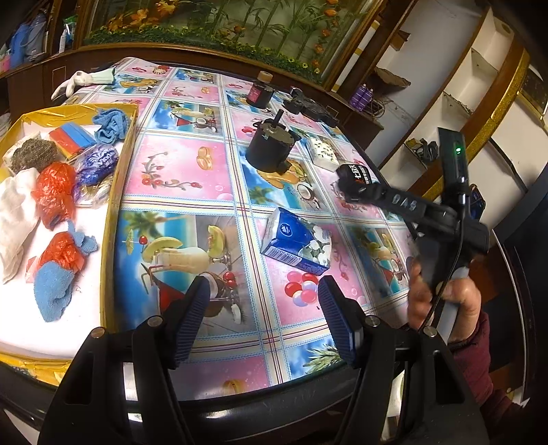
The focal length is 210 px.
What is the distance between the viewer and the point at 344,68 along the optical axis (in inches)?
49.59

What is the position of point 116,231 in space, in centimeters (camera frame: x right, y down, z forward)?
(-13.9, 0.6, 16.5)

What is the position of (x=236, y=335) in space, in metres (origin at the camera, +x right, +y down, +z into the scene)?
(-0.023, 0.092, 0.157)

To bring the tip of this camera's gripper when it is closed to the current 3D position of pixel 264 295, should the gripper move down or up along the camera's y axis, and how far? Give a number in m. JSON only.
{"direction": "down", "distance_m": 0.031}

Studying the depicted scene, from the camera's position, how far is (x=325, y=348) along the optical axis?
0.581 ft

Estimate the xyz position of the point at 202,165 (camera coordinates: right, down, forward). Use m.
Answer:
(-0.081, -0.078, 0.264)

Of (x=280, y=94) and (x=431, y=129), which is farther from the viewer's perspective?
(x=431, y=129)

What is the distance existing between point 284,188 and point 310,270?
5.19 inches

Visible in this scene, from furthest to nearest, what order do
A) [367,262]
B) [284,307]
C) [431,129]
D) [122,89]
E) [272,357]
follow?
[431,129]
[122,89]
[367,262]
[284,307]
[272,357]

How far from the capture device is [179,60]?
901 mm

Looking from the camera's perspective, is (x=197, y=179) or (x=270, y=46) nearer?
(x=197, y=179)

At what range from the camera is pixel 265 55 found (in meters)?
1.067

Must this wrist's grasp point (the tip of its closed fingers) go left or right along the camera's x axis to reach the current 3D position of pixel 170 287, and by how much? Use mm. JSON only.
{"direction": "left", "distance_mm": 78}

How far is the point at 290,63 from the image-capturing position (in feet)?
3.744

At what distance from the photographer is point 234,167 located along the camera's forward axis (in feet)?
0.941

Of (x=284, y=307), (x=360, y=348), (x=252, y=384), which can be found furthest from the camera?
(x=284, y=307)

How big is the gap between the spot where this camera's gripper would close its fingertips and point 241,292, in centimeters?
6.2

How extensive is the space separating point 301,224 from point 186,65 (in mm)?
665

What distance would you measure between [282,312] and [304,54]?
1612 millimetres

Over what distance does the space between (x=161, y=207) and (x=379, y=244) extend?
33.0 cm

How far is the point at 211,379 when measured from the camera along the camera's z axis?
127mm

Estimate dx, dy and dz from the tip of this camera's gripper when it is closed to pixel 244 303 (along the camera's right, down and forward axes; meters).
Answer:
(-0.016, 0.035, 0.047)

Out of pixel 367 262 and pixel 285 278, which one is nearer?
pixel 285 278

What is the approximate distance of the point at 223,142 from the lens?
12.33 inches

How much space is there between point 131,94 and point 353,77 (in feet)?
5.465

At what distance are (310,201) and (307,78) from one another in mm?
1394

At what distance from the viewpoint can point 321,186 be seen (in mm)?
349
